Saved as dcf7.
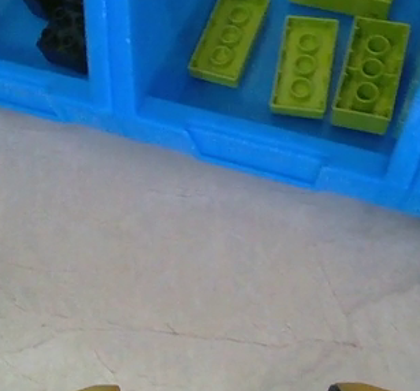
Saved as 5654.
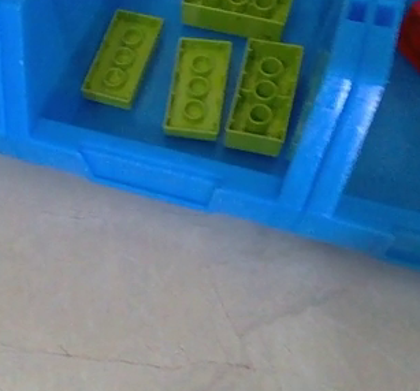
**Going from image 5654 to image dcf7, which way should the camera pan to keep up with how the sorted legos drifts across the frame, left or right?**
right

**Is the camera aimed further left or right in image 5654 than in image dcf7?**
right

